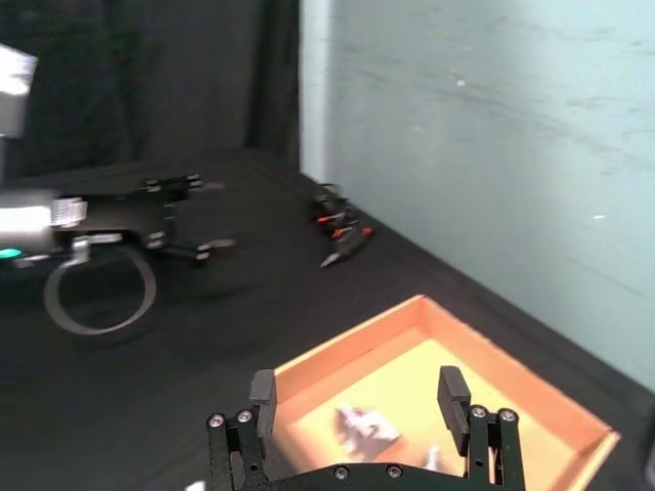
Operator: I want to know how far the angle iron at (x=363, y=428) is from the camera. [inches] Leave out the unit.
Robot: 11.1
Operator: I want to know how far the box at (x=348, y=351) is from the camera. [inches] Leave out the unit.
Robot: 15.0
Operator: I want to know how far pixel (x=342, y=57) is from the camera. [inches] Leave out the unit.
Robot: 39.7
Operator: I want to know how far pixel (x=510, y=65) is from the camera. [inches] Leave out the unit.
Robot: 27.0
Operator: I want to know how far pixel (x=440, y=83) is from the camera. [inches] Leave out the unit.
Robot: 31.6
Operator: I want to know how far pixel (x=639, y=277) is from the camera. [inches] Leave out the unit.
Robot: 24.2
